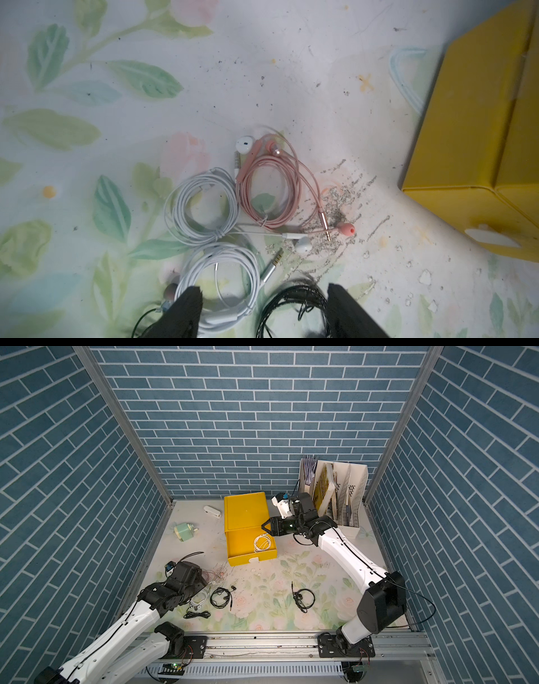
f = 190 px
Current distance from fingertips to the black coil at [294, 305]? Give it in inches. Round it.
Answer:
4 inches
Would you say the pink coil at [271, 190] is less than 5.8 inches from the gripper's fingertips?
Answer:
yes
